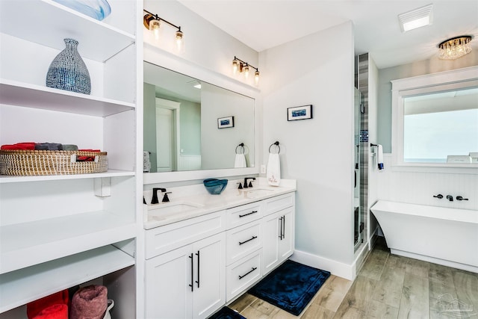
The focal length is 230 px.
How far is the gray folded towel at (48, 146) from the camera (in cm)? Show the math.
Edge pixels: (34, 146), (62, 146)
Actual size ~ 13.2 cm
Size in the image = 62 - 34 = 28 px
Depth = focal length * actual size / size in the image = 230 * 13.2 / 28 = 108.4 cm
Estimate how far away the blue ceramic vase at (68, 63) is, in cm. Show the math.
Edge pixels: (68, 38), (68, 91)
Actual size ~ 26.8 cm
Size in the image = 91 - 38 = 53 px
Depth = focal length * actual size / size in the image = 230 * 26.8 / 53 = 116.3 cm
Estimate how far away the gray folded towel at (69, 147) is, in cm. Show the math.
Edge pixels: (62, 147), (78, 147)
Actual size ~ 8.3 cm
Size in the image = 78 - 62 = 16 px
Depth = focal length * actual size / size in the image = 230 * 8.3 / 16 = 119.3 cm
